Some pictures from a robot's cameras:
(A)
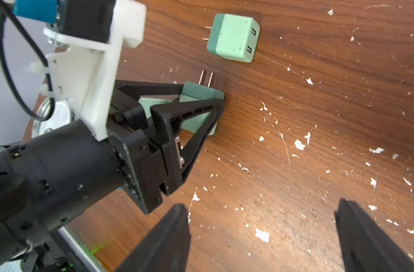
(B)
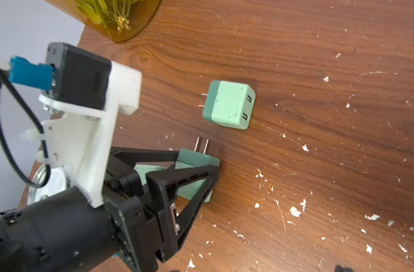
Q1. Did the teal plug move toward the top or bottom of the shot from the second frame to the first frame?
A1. top

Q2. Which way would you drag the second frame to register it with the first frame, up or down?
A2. up

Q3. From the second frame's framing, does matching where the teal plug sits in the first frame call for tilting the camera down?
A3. yes

